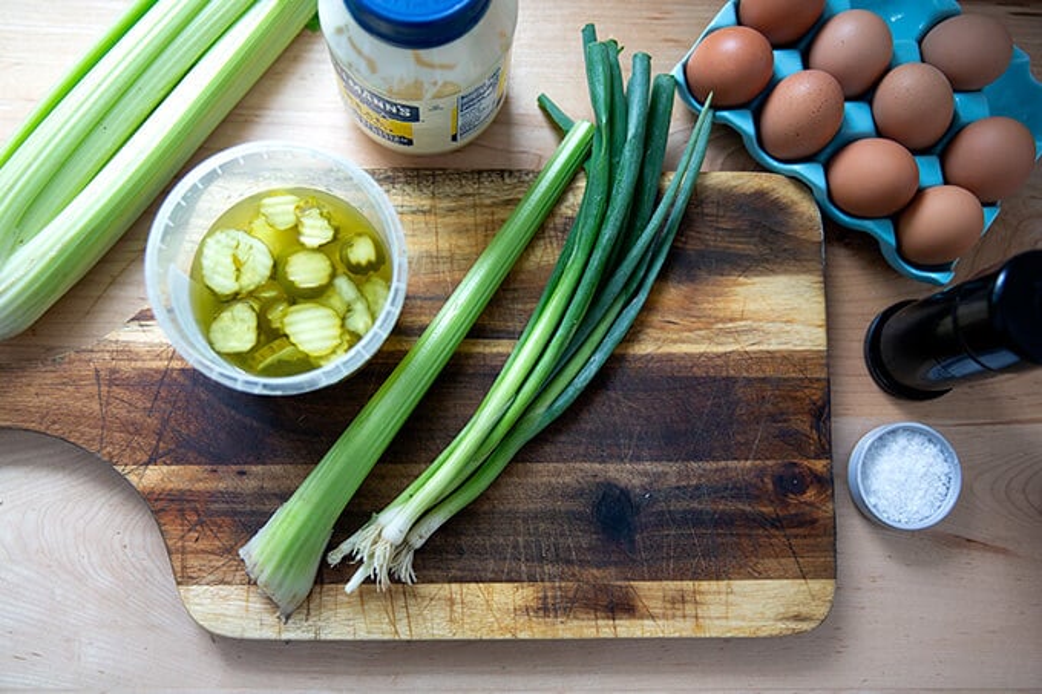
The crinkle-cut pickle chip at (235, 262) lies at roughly 56.9 centimetres from the camera.
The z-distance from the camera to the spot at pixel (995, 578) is 64.6 centimetres.
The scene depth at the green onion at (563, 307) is 59.7 centimetres.
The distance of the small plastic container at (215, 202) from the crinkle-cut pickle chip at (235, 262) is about 4.8 centimetres.
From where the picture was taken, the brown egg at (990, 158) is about 60.7 centimetres away.
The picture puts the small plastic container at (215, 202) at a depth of 60.0 centimetres.
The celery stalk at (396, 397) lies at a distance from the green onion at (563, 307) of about 9.7 centimetres.
